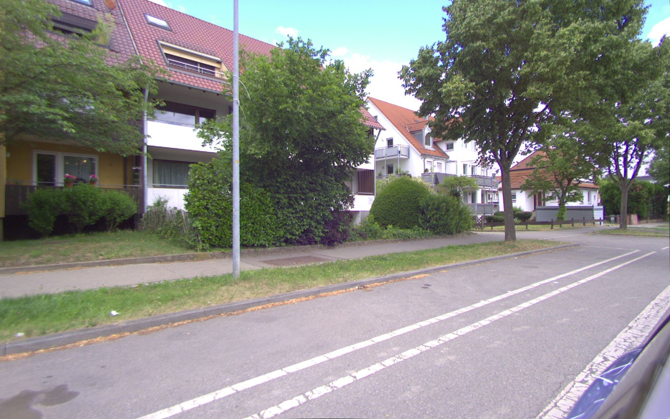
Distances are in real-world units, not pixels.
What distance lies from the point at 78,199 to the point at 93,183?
3849 mm

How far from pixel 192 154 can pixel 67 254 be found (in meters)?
10.1

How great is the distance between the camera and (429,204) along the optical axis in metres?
15.7

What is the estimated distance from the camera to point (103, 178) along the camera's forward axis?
15022mm

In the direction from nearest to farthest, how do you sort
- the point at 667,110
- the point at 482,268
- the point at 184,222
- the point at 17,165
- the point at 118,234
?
1. the point at 482,268
2. the point at 184,222
3. the point at 118,234
4. the point at 17,165
5. the point at 667,110

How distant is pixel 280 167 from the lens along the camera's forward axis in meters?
10.4

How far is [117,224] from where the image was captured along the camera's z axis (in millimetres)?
15381

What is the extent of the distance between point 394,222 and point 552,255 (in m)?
6.54

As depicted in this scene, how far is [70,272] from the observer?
22.2 feet

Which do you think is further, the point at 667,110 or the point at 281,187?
the point at 667,110

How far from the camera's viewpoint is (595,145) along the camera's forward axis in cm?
2375

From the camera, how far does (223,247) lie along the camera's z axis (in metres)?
9.32

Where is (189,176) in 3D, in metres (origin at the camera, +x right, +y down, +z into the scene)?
(-3.90, -0.76, 9.56)

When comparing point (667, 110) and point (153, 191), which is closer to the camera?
point (153, 191)

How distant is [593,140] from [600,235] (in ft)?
24.2

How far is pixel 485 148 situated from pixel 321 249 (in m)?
7.99

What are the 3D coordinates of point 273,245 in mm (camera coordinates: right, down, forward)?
(-1695, 1163, 10361)

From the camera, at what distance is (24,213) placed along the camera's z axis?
1214 cm

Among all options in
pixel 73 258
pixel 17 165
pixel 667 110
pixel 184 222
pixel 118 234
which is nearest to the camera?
pixel 73 258

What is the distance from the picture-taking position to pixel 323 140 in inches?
401

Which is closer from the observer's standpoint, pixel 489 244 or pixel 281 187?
pixel 281 187

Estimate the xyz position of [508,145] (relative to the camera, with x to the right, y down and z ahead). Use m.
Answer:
(6.81, -2.22, 13.27)

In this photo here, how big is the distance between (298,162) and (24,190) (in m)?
10.00
